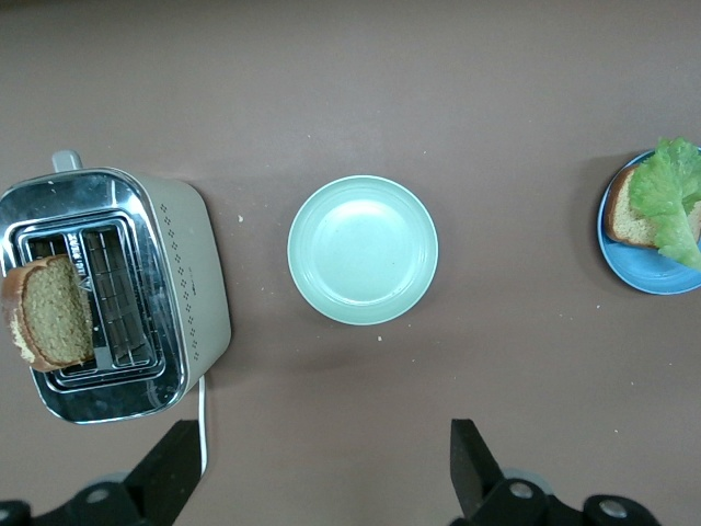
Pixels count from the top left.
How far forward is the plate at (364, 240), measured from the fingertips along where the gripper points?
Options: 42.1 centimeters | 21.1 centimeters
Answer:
42.1 centimeters
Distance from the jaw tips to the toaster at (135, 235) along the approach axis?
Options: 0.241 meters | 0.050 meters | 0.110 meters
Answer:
0.241 meters
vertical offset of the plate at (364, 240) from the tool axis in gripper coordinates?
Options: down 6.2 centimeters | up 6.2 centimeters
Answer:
up 6.2 centimeters
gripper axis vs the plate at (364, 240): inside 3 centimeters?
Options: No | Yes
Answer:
No
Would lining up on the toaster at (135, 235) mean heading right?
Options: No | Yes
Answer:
No
